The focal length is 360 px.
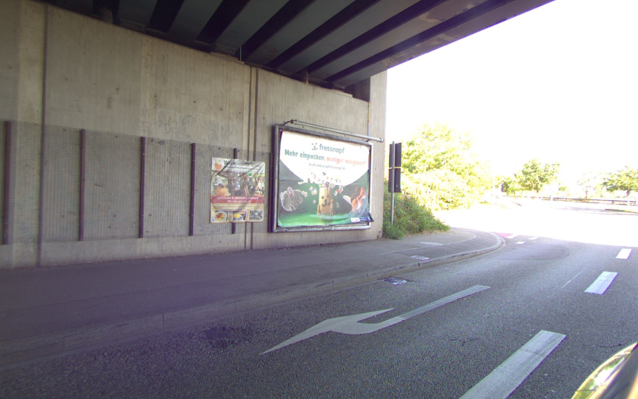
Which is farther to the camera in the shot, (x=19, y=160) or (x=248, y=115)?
(x=248, y=115)

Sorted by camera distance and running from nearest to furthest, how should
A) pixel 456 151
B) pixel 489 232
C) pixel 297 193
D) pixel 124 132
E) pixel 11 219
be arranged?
pixel 11 219
pixel 124 132
pixel 297 193
pixel 489 232
pixel 456 151

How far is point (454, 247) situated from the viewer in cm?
1107

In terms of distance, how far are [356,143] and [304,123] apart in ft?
8.53

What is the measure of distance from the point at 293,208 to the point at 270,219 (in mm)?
740

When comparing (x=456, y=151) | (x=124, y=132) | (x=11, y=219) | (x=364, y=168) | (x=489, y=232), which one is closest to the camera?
(x=11, y=219)

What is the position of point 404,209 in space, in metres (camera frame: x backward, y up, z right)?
(-15.75, -0.40, 3.71)

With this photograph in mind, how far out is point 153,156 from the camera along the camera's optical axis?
7.46 metres

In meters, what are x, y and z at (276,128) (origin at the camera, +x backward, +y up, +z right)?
(-9.33, 1.78, -1.11)

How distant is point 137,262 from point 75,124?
8.84 feet

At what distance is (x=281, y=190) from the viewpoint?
31.1 feet

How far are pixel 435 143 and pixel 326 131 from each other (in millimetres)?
54482

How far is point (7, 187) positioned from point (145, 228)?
7.62 feet

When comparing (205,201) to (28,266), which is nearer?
(28,266)

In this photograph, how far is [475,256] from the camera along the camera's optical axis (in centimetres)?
1032

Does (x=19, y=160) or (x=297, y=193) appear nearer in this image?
(x=19, y=160)

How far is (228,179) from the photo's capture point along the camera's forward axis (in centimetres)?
857

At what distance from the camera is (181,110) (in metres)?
7.84

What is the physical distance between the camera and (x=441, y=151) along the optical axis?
57887 mm

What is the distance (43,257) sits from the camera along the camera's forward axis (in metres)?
6.25

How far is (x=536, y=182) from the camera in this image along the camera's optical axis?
5375cm

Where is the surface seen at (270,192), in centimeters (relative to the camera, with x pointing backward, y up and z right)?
(-937, 18, -126)

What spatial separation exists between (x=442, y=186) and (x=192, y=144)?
44.8 meters
